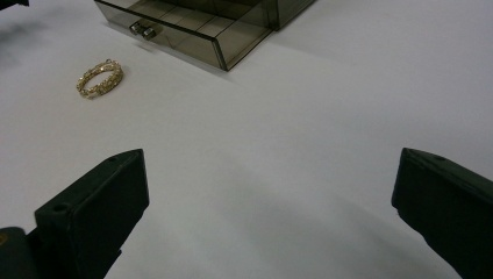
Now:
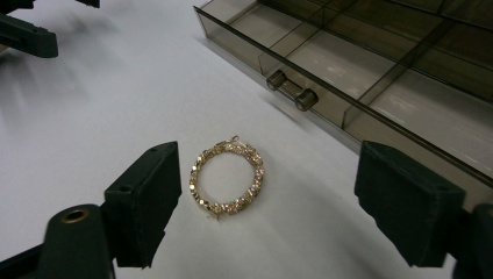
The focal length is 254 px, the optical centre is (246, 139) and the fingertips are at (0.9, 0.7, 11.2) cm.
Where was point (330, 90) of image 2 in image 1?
[157, 22]
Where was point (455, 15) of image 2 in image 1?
out of view
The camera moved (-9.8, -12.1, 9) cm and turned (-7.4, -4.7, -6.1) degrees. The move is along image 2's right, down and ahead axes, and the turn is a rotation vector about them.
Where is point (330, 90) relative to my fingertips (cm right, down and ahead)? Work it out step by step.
In image 1: (157, 22)
Lens distortion: small
Corrected for the turn = (157, 22) rotated by (7.4, 4.7, 6.1) degrees = (189, -25)
Disparity in x = 189 − 330 = -141 px
Pixels from centre = 189 − 246 = -57 px
Depth = (focal length × move right − pixels from centre × move ahead) ÷ disparity = (254 × (-9.8) − (-57) × 9) ÷ (-141) = (-2489.2 − (-513)) ÷ (-141) = -1976.2 ÷ (-141) = 14.0 cm
Right of the camera = (x − centre x) × depth ÷ focal length = (330 − 246) × 14.0 ÷ 254 = 4.6 cm
Down from the camera = (y − centre y) × depth ÷ focal length = (90 − 139) × 14.0 ÷ 254 = -2.7 cm
Offset = (right, down, depth) − fingertips = (4.6, -2.7, 14.0) − (0.9, 0.7, 11.2) = (3.7, -3.4, 2.8) cm
If I closed now, would that point be between the fingertips? no
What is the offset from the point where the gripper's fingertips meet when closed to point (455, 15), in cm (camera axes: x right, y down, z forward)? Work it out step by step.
In image 1: out of view, so can't triangulate
Depth by eye ≈ 12.8 cm
Right of the camera ≈ 10.7 cm
Down from the camera ≈ -6.3 cm
Offset = (right, down, depth) − fingertips = (10.7, -6.3, 12.8) − (0.9, 0.7, 11.2) = (9.8, -7.0, 1.6) cm
If I closed now, would that point be between the fingertips? no
